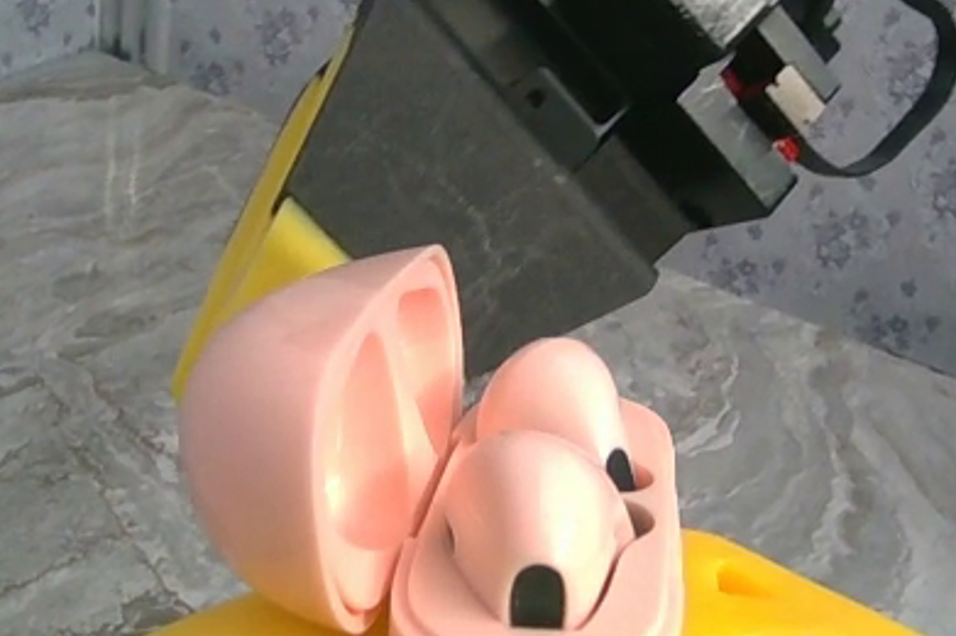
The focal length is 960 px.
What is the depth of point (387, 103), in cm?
13.2
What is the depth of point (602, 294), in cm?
14.2
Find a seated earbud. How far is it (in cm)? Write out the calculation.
Pixel: (536, 514)
Edges: (448, 485), (610, 572)
Size in the image = √((610 - 448)² + (572 - 485)²) = 184 px
True size ≈ 1.2 cm
Depth = focal length · true size / size in the image = 960 · 1.2 / 184 = 6.3 cm
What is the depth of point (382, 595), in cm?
6.7
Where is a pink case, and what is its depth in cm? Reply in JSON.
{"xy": [323, 539], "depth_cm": 6.0}
